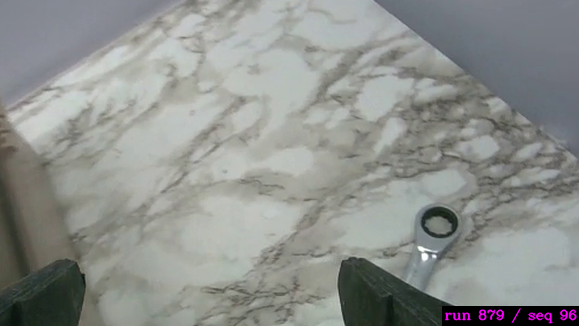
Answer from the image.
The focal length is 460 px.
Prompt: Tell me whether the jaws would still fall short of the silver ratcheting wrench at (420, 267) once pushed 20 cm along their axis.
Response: No.

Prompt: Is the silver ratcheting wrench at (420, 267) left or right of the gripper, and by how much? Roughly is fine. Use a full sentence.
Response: The side offset from the fingertips to the silver ratcheting wrench at (420, 267) works out to 14 cm to the right.

